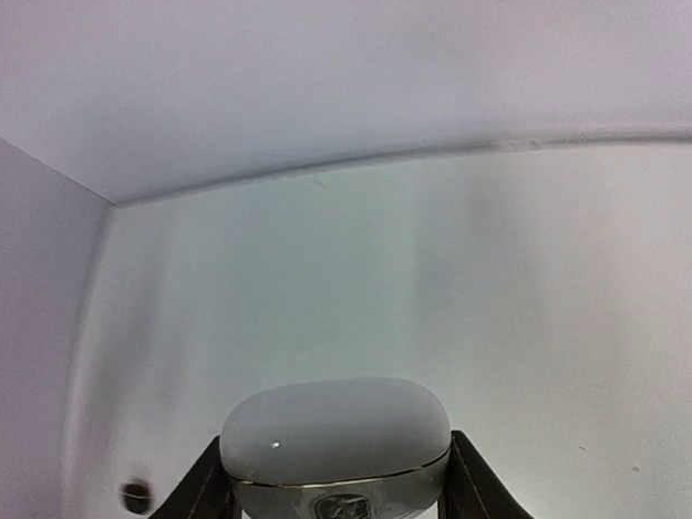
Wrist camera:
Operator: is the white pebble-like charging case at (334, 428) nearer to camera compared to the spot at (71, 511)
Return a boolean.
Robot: true
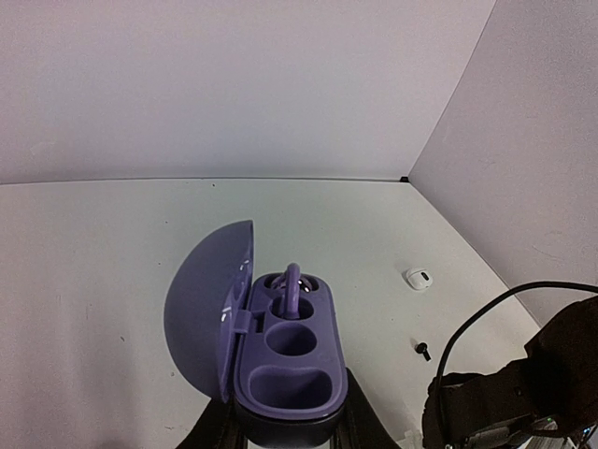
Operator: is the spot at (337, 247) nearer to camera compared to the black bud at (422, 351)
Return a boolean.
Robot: false
